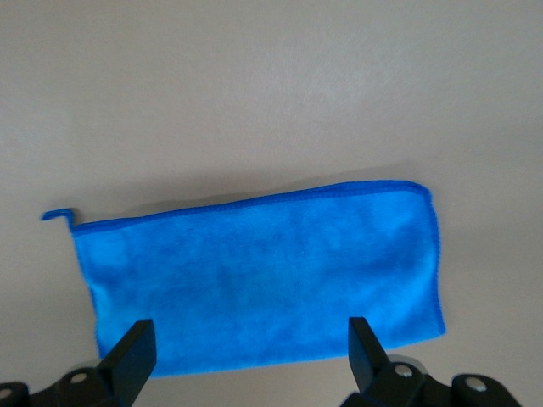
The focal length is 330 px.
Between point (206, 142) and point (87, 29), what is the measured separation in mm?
111

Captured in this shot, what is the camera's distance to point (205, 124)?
23.8cm

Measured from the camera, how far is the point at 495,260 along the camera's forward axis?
9.89 inches

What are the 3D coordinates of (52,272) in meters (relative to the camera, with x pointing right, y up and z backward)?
(-0.176, -0.054, -0.258)

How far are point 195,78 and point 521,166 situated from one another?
24.5 cm

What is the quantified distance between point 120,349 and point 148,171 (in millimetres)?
150

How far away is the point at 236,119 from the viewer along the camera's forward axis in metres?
0.237

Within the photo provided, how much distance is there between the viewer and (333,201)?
23.9cm

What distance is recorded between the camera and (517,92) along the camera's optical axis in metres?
0.228

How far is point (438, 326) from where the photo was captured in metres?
0.255

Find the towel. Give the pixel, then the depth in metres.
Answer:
(263,280), 0.250 metres

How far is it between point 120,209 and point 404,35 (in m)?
0.240

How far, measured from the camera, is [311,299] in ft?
0.826

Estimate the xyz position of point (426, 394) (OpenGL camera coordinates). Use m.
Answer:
(0.046, -0.057, -0.098)

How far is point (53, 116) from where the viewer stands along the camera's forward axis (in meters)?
0.237
